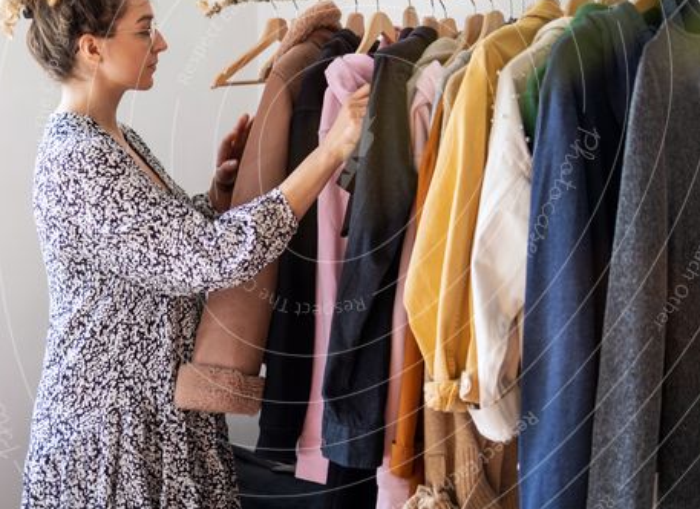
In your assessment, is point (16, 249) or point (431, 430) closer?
point (431, 430)

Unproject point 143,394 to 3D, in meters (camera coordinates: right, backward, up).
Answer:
(-0.31, -1.75, -0.21)

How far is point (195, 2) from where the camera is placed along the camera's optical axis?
2744mm

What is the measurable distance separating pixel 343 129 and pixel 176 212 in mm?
262

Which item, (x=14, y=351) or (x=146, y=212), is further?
(x=14, y=351)

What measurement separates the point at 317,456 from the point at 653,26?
2.54 feet

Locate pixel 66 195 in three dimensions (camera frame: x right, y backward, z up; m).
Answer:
(-0.40, -1.66, 0.08)

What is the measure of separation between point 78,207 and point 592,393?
75 cm

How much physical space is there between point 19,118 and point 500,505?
1.46 m

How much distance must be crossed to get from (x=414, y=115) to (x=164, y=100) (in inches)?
49.2

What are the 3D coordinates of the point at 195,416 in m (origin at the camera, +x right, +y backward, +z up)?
(-0.24, -1.81, -0.25)

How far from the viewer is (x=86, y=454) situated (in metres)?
1.74

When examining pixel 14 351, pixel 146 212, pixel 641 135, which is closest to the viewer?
pixel 641 135

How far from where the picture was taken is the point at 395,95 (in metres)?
1.60

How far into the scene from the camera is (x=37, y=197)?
66.8 inches

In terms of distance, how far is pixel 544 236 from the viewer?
4.66ft

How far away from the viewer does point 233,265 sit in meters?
1.61

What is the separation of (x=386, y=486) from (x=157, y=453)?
0.36 m

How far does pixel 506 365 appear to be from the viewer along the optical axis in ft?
4.90

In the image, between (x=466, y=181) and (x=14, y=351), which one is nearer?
(x=466, y=181)

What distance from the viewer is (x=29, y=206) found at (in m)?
2.54

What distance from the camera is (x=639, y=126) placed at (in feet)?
4.51

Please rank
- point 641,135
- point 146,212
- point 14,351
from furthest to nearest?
point 14,351 → point 146,212 → point 641,135
